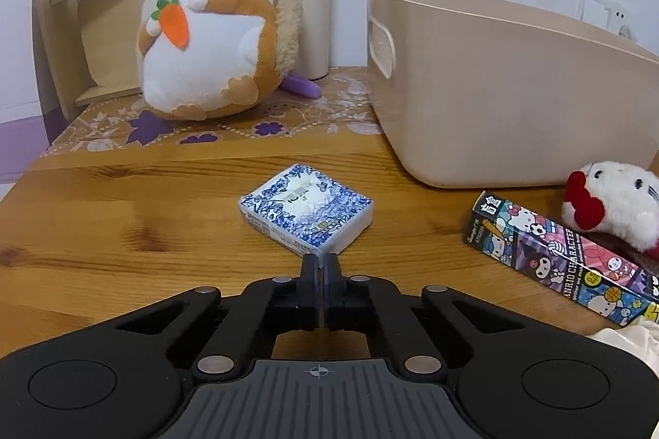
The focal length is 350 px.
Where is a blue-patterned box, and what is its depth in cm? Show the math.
Position in the image: (306, 205)
Edges: (262, 184), (355, 239)
Apparent span = sqrt((355 - 262)^2 + (239 - 184)^2) = 108 px
Actual span: about 6.3 cm
Depth = focal length * actual span / apparent span = 350 * 6.3 / 108 = 20.4 cm
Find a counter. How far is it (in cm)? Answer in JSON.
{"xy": [85, 237], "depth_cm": 18.7}
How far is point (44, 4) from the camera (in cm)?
27.8
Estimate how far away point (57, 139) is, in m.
0.30
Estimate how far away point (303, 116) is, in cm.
32.3
